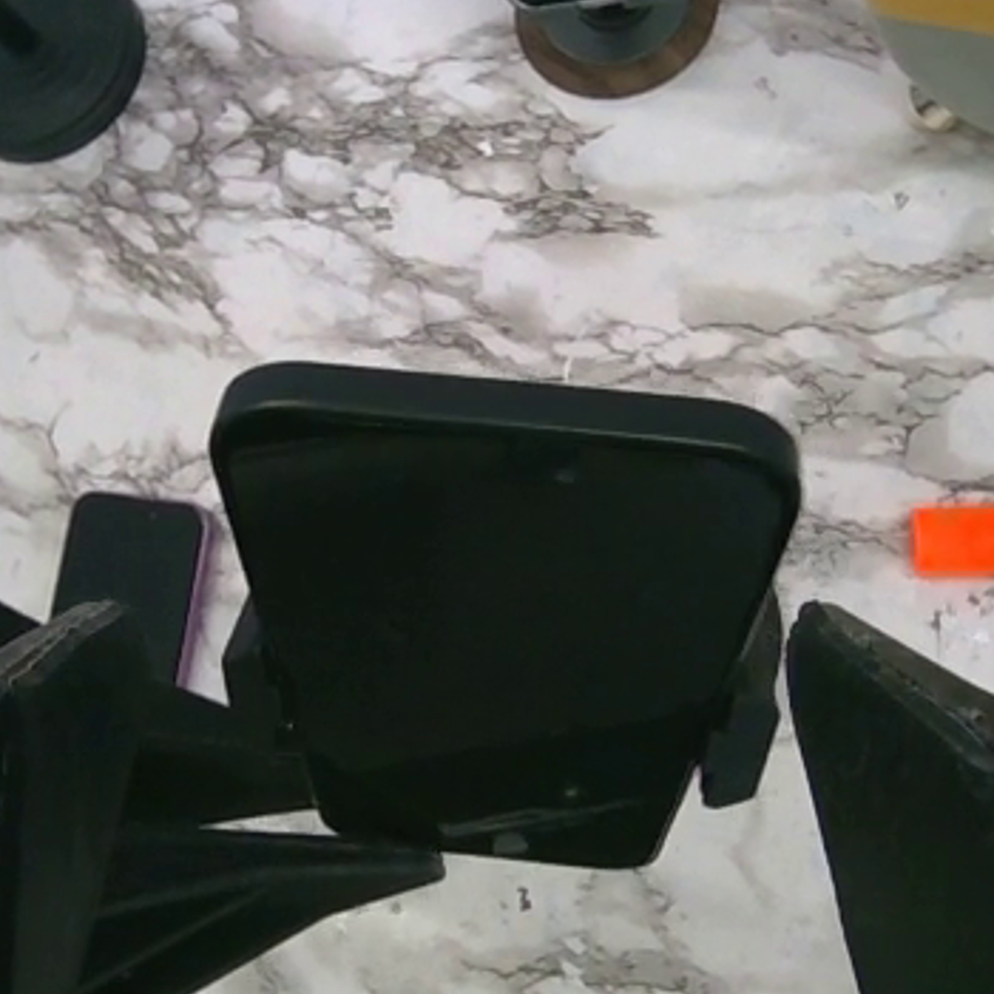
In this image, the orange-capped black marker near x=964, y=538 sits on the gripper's right.
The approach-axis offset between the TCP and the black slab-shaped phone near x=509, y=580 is 0.8 cm.
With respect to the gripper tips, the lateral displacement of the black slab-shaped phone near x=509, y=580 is 0.7 cm right.
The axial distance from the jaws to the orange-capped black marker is 17.6 cm.
